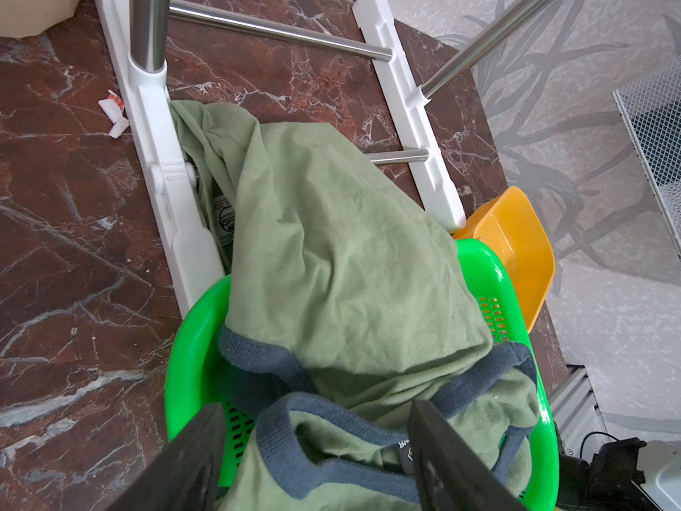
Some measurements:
the surface at 38,469 range from camera: 165mm
the surface at 489,254 range from camera: 352mm
the surface at 267,452 range from camera: 127mm
